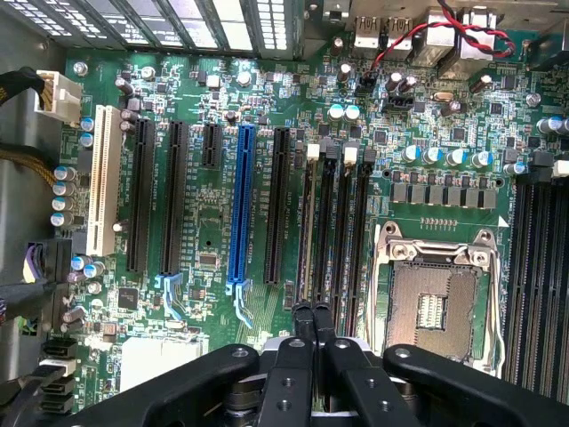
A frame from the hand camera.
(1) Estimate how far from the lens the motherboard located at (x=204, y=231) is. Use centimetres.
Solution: 21.0
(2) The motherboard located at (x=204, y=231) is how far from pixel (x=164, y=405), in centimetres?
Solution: 13.7
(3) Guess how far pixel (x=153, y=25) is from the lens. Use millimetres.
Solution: 181
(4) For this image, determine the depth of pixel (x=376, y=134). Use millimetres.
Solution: 205
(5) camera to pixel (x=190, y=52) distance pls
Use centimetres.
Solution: 20.7
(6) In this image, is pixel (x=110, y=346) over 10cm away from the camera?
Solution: Yes.
